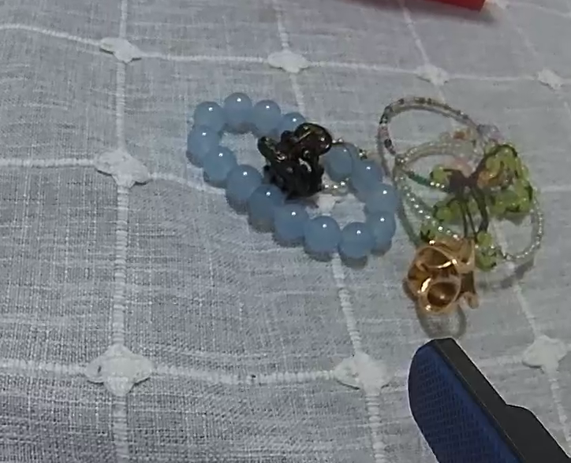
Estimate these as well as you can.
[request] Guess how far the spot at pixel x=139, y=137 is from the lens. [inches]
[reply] 7.2 in
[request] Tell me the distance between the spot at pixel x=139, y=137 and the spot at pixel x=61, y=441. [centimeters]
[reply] 10.3 cm
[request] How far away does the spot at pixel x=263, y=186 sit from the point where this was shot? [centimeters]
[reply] 18.4 cm
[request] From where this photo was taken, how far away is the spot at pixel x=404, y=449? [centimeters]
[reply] 14.7 cm
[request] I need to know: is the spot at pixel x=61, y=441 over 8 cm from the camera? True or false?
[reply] true
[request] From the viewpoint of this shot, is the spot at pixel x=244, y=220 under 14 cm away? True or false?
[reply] false
